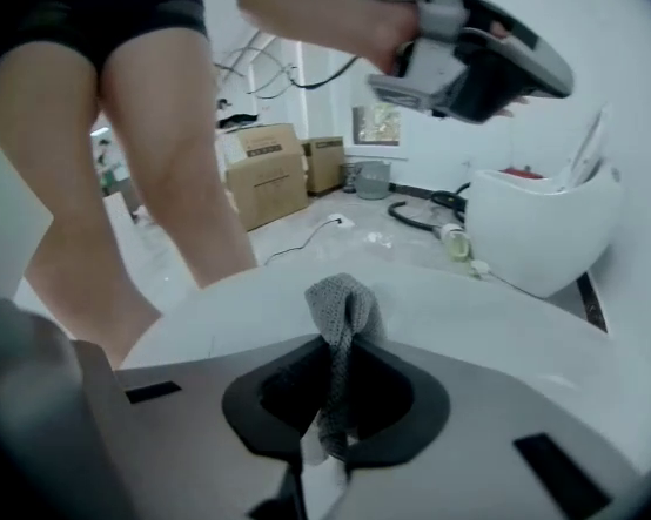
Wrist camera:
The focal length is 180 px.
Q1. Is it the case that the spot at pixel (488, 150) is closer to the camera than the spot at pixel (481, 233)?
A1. No

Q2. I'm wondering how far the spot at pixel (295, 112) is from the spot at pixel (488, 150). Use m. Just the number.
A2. 2.52

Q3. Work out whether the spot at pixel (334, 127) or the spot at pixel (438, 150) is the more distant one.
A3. spot at pixel (334, 127)

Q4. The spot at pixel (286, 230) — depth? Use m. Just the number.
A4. 1.20

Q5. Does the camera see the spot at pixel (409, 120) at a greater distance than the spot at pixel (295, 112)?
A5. No

